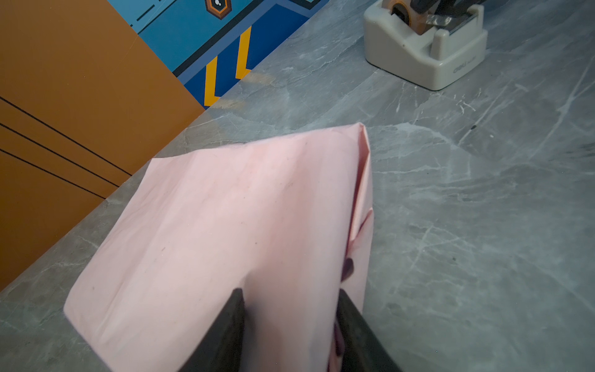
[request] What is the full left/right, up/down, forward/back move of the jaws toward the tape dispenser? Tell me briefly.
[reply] Estimate: 0.127m right, 0.095m up and 0.150m forward.
